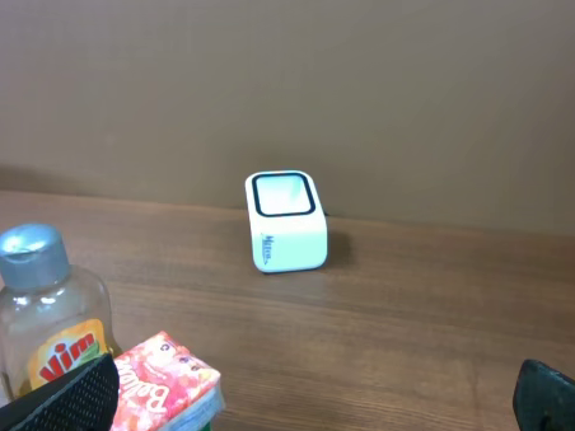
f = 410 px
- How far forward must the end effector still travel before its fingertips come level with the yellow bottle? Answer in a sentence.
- Projected onto the approach axis, the distance from the fingertips to the yellow bottle comes to 10.3 centimeters.
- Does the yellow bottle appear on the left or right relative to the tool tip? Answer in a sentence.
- For alignment with the yellow bottle, the direction of travel is left.
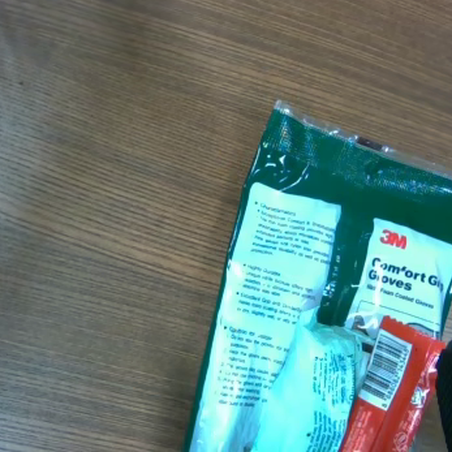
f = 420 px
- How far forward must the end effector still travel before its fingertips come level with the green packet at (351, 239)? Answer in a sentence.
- Projected onto the approach axis, the distance from the fingertips to the green packet comes to 13.1 centimeters.
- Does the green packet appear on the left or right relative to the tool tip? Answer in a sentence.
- For alignment with the green packet, the direction of travel is right.
